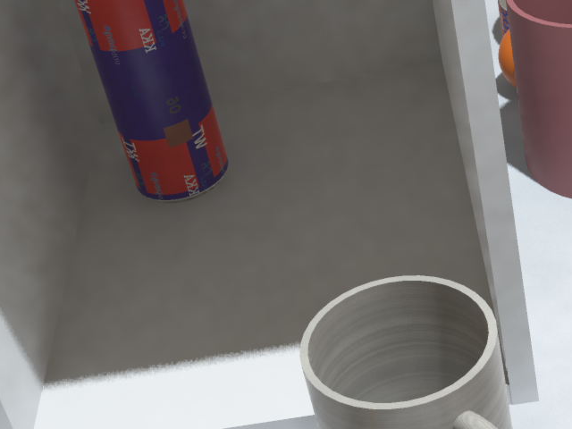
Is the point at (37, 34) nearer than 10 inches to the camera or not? No.
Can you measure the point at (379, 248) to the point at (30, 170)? 7.0 inches.
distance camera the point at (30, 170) 25.6 inches.
